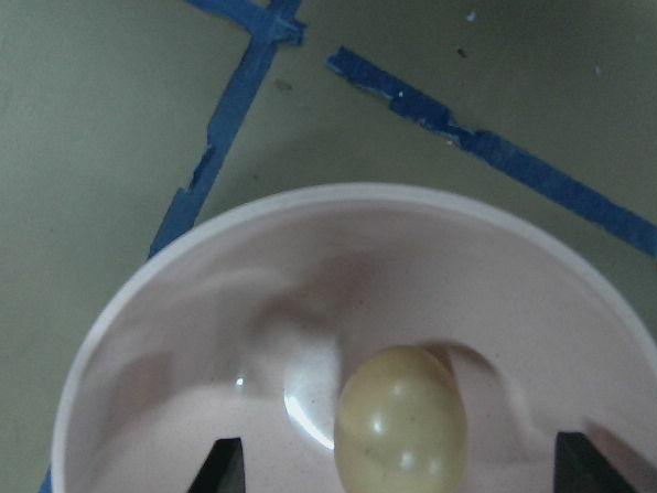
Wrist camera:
To narrow the gripper's gap from the bowl located at (x=238, y=333), is a move to the left or to the right needed?
(A) right (B) left
-> (B) left
robot gripper, reach the bowl located at (x=238, y=333): which vertical image direction?
(A) up (B) down
-> (A) up
In the wrist camera image, does the egg need to be moved right or left to be at the bowl located at (x=238, y=333)?
(A) right (B) left
-> (B) left
In the photo, compared with the bowl located at (x=238, y=333), is the egg down or up?
(A) up (B) down
-> (B) down
